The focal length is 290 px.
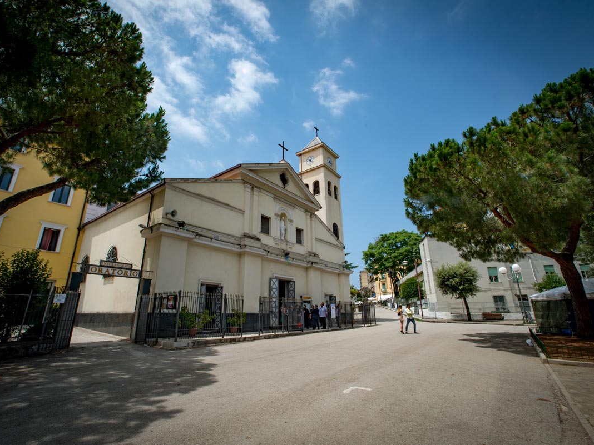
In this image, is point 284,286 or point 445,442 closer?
point 445,442

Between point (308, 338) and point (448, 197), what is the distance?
8510 millimetres

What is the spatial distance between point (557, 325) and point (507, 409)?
1313cm

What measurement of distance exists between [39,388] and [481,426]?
6793 millimetres

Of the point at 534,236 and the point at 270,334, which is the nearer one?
the point at 534,236

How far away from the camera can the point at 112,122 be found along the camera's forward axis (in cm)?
846

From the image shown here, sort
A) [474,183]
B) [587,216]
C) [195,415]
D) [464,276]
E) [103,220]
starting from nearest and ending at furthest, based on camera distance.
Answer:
[195,415] → [474,183] → [587,216] → [103,220] → [464,276]

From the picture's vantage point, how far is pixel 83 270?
990 centimetres

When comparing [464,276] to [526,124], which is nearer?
[526,124]

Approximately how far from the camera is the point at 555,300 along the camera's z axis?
1342 cm

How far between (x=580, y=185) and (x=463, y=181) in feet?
9.83

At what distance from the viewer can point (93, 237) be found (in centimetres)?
1839

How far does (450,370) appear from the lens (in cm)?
653

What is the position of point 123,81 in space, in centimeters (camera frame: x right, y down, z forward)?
(-508, -410, 845)

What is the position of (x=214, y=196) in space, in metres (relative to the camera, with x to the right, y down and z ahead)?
(-4.53, -1.40, 16.01)

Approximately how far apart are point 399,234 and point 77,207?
45085 millimetres

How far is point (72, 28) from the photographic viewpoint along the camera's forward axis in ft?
24.1

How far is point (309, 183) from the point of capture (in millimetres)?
29097

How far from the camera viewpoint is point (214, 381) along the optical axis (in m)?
5.55

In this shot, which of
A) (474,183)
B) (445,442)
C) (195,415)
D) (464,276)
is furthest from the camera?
(464,276)

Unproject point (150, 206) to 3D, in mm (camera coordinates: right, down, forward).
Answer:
(-7246, -764, 14305)

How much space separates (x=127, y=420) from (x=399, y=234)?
51.0 meters

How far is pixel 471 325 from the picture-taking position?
2228 cm
